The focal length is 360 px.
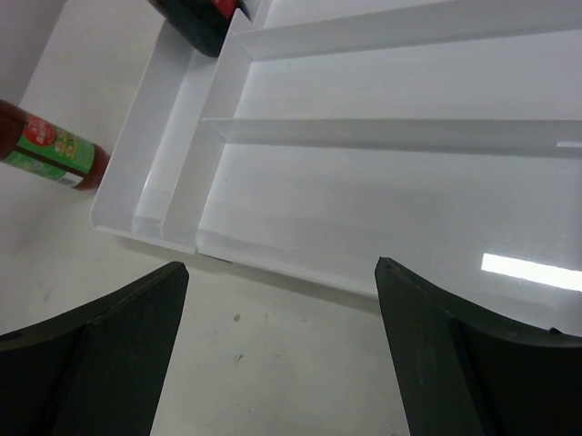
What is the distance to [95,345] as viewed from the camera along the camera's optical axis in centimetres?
8.2

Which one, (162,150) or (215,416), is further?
(162,150)

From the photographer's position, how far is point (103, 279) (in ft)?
1.113

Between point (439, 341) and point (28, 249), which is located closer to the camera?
point (439, 341)

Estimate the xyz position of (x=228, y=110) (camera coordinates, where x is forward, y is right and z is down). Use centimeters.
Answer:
(30.6, -5.5, -9.5)

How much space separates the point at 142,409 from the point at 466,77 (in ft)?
0.809

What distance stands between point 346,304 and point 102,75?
441 mm

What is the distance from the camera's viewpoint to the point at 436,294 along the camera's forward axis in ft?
0.329

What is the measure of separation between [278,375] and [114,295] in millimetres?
154

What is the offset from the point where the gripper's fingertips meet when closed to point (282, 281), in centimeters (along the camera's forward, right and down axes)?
(9.9, -0.2, 2.2)

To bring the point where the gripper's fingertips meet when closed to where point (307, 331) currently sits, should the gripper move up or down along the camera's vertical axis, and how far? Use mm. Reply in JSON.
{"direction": "down", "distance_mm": 51}

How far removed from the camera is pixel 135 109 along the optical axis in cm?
32.6

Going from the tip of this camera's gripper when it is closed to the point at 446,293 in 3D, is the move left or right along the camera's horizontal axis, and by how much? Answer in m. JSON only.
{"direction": "right", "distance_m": 0.048}

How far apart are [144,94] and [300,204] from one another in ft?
0.637

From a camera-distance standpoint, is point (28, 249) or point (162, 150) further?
point (28, 249)

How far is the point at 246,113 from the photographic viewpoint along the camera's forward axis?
12.12 inches

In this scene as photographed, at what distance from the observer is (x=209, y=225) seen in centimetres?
29.0

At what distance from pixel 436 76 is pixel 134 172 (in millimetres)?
269

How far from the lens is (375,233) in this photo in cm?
22.5

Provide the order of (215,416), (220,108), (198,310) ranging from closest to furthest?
(215,416) < (198,310) < (220,108)

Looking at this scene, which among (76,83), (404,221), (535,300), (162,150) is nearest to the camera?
(535,300)

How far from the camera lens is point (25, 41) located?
2.043ft

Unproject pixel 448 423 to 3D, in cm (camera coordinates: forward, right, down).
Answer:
(8.1, 3.6, 4.6)

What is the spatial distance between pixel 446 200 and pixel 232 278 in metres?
0.158

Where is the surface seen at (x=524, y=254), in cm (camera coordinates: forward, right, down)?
(18.4, 12.0, 1.7)

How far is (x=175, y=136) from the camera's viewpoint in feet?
1.141

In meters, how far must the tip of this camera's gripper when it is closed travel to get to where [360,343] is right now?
0.093
